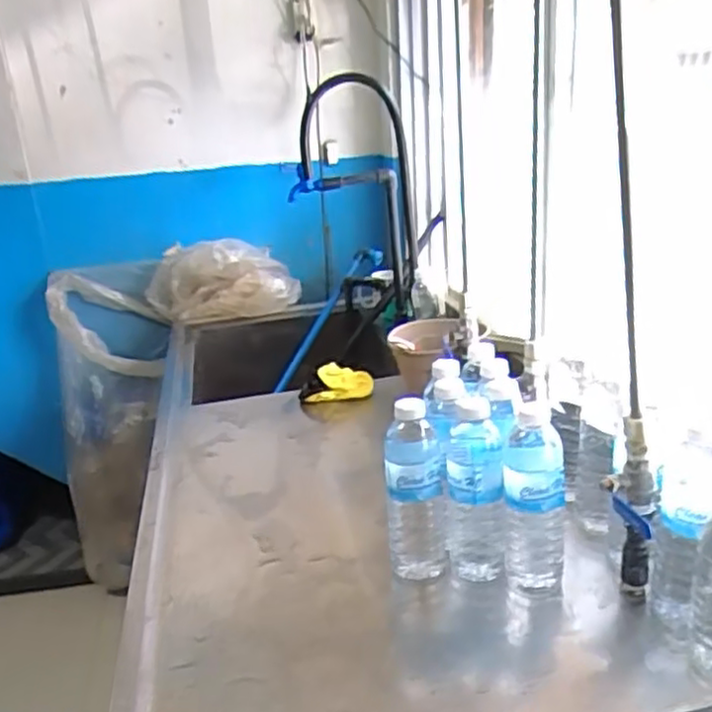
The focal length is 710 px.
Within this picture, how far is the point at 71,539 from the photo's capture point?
229.5 cm

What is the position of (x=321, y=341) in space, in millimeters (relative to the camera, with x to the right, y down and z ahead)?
(-86, -36, 1794)

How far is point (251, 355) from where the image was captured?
1.822 m

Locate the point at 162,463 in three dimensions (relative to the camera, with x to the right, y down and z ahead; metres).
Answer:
(-0.291, 0.161, 1.073)

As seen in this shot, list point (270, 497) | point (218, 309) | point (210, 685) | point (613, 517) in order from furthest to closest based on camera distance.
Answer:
point (218, 309) → point (270, 497) → point (613, 517) → point (210, 685)

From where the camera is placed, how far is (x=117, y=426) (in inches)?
73.08

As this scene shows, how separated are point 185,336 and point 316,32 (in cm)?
75.9

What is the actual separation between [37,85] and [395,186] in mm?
1033

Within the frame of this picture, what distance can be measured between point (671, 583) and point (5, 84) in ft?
6.154

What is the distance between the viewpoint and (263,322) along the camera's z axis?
5.883 feet

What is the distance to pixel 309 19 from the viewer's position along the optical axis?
5.079ft

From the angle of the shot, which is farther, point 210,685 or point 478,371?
point 478,371

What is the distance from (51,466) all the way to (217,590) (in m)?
1.312

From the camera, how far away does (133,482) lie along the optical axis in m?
1.851

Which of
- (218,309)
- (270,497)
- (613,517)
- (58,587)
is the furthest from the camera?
(58,587)

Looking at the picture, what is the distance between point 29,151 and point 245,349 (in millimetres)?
770

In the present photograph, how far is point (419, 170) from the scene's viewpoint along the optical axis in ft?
7.010

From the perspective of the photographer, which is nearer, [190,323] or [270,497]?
[270,497]

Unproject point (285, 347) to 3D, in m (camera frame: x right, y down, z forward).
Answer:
(-0.178, -0.021, 1.797)

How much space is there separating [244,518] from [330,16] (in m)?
1.059

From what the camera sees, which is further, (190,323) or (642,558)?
(190,323)

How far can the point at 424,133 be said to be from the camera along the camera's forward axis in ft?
6.779

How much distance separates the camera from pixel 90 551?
2027 mm
